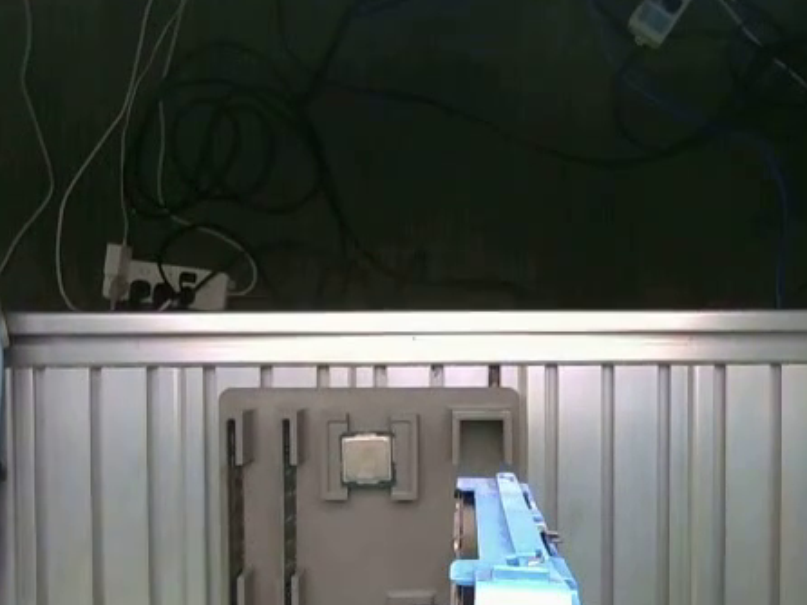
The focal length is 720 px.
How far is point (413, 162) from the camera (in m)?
1.33
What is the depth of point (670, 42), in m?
1.33
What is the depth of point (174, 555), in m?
0.50
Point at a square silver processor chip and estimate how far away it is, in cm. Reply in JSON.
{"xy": [368, 453], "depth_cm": 48.2}
